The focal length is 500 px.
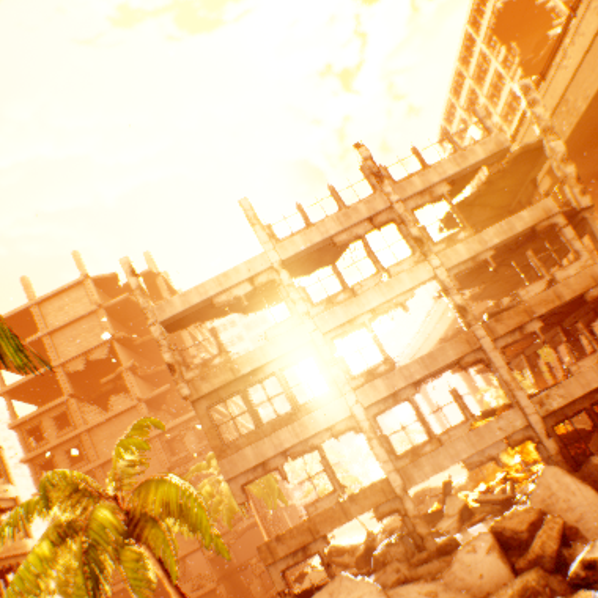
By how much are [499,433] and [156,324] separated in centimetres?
1249

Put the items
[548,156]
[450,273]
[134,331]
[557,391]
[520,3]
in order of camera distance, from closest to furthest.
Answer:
[557,391], [450,273], [548,156], [134,331], [520,3]

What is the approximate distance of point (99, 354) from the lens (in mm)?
42948

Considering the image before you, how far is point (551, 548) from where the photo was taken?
11.4 meters

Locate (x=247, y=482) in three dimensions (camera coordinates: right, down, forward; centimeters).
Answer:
(-169, 619, 1628)

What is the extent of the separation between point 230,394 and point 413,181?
1045cm

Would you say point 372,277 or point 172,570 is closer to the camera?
point 172,570

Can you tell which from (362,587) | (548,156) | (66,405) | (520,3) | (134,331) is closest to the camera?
(362,587)

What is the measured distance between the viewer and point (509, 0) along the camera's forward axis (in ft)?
177

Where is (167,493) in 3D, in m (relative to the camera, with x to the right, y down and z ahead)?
(-2.84, 4.25, 10.58)

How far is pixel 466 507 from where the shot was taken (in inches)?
762

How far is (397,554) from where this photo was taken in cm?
1490

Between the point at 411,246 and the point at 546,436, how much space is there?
8.09 meters

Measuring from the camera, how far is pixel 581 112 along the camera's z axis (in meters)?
28.1

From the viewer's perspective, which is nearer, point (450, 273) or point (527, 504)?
point (527, 504)

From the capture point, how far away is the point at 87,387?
45.9m

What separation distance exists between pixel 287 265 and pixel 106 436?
2855cm

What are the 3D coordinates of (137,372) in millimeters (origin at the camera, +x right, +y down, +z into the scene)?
(-13838, 6529, 43519)

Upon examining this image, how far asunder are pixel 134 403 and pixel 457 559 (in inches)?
1293

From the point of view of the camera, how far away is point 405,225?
19.1 m

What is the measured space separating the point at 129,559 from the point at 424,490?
81.1 feet

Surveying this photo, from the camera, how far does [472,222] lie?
80.8 feet

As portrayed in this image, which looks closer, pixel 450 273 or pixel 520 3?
pixel 450 273
